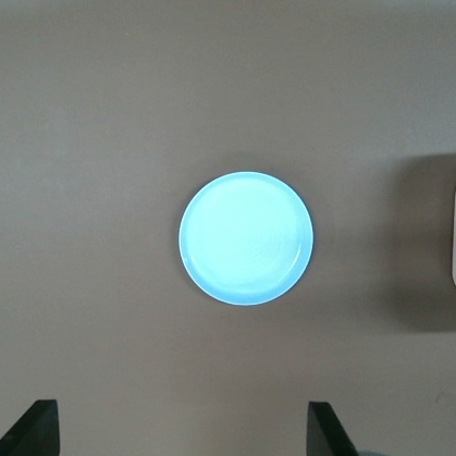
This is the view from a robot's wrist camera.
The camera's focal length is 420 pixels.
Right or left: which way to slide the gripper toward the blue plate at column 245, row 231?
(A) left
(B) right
B
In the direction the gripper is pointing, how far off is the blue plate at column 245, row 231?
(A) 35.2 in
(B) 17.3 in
B
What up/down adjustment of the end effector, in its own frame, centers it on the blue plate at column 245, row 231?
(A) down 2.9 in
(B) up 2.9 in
B
